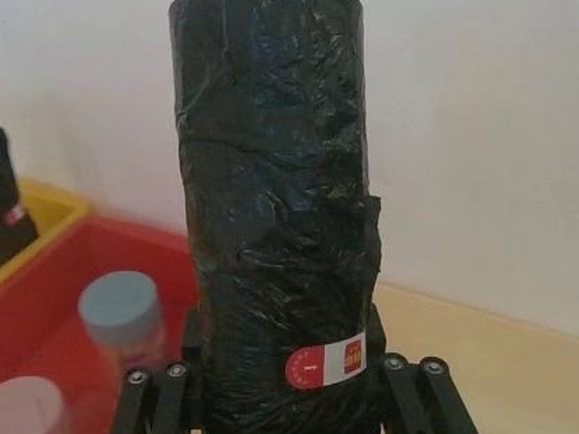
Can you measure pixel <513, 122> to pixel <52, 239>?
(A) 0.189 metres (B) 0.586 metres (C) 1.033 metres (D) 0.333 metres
D

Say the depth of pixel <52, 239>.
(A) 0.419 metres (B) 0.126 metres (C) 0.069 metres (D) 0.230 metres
A

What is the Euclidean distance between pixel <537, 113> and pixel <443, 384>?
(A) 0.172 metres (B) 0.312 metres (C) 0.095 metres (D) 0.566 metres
A

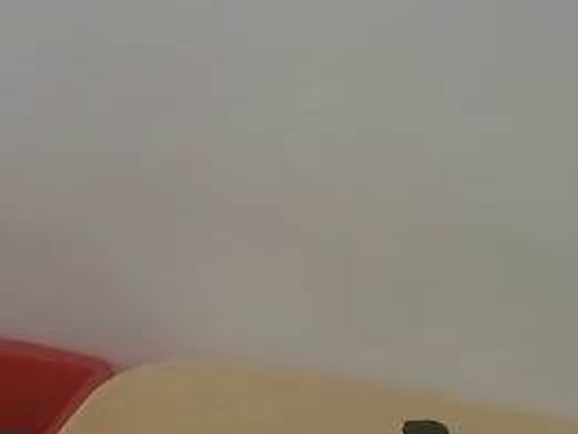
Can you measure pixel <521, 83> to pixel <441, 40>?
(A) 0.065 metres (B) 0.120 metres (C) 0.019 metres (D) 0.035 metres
D

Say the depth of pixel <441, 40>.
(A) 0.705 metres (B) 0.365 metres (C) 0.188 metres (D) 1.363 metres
B

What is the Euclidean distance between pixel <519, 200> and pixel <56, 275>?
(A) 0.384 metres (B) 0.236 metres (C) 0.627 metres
B

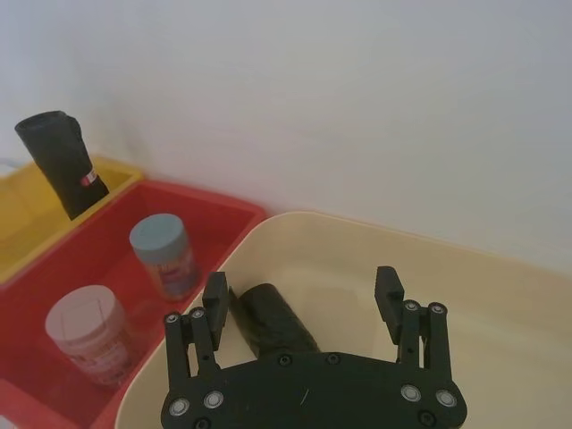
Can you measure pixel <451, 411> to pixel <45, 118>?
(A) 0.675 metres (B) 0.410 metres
B

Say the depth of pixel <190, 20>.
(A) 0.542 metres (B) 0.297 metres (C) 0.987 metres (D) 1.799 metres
B

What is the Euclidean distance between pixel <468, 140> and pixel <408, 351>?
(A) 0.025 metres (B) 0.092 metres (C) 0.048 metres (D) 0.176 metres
D

